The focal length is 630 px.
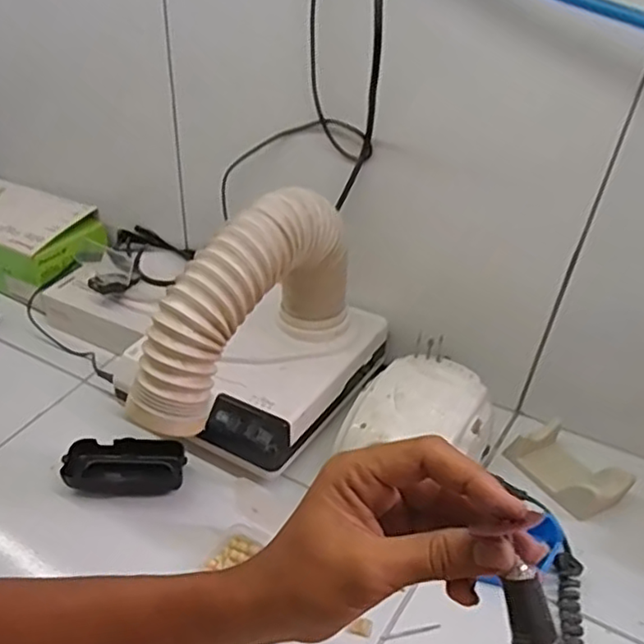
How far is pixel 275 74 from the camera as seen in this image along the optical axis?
24.03 inches

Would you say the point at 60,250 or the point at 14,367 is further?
the point at 14,367

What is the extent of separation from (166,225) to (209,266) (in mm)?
346

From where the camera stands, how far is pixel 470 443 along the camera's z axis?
53.6 centimetres

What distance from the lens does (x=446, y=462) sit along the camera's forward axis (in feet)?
1.004

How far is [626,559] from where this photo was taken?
52.6 centimetres

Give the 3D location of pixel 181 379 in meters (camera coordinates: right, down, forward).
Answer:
(-0.101, 0.042, 0.443)

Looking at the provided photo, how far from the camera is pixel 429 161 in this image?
0.609m

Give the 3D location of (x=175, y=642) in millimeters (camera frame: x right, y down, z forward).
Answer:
(-81, 180, 323)

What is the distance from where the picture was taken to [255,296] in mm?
473

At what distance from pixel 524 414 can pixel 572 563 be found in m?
0.185

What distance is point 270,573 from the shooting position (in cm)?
31.4

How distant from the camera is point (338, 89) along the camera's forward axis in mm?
601

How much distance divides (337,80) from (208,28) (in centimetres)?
14.3

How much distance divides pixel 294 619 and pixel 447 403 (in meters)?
0.273

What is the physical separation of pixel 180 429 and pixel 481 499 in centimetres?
24.1

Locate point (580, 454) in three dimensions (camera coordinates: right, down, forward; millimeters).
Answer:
(226, 125, 610)

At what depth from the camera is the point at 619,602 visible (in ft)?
1.605
